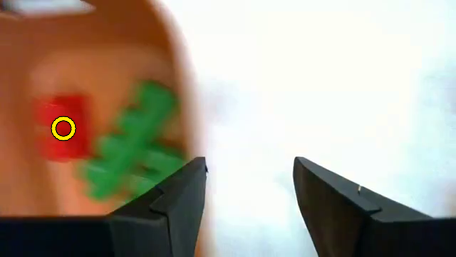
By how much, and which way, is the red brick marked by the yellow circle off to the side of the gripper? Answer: left by 0.171 m
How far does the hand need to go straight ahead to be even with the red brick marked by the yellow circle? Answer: about 0.115 m
